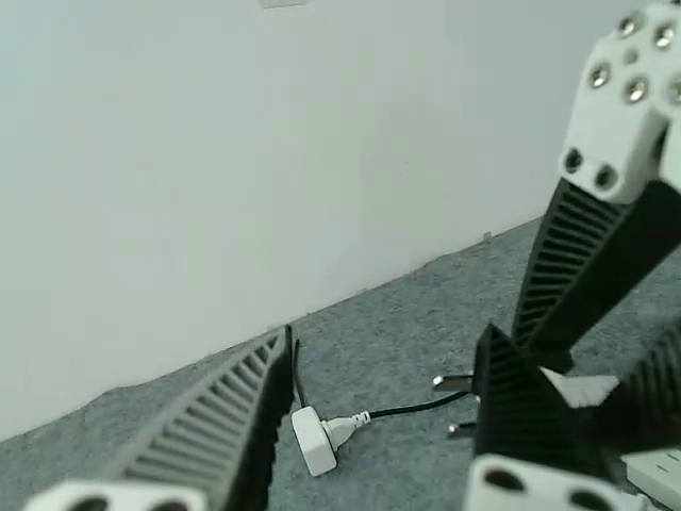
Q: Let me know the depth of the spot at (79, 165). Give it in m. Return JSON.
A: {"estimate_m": 0.439}
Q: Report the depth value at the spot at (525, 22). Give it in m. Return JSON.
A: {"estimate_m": 0.570}
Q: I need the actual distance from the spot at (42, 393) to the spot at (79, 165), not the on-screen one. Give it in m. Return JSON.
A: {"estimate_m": 0.231}
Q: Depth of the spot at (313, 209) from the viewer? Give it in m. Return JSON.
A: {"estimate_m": 0.536}
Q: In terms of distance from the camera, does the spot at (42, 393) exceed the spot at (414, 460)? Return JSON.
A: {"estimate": true}
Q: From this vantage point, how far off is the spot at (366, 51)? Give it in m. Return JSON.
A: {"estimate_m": 0.512}
